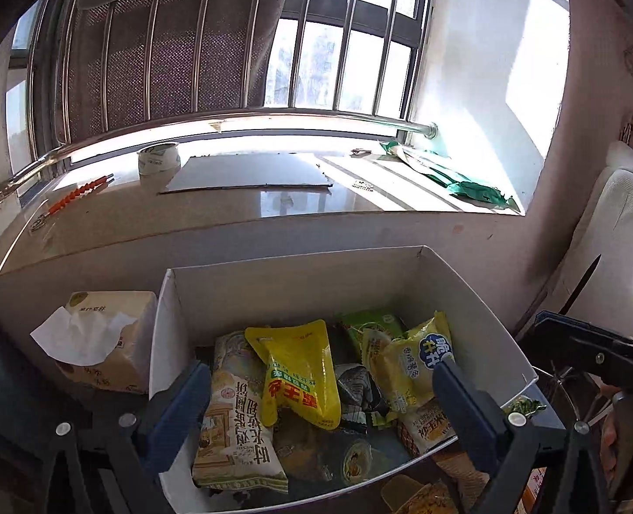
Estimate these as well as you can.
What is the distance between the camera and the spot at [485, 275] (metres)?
0.606
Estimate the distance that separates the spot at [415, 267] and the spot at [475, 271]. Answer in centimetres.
36.6
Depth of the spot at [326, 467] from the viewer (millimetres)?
186
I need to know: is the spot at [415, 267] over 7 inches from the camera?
yes
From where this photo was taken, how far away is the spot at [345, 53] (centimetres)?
58.1
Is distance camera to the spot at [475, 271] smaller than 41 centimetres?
no
